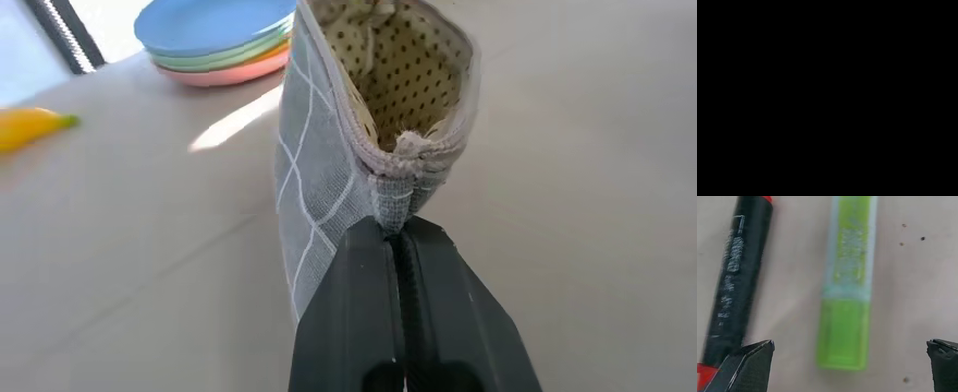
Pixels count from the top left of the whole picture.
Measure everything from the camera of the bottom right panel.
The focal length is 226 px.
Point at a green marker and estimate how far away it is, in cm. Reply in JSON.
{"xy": [847, 285], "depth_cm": 11.4}
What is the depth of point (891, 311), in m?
0.119
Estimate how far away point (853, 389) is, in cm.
11.2
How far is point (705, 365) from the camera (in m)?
0.109
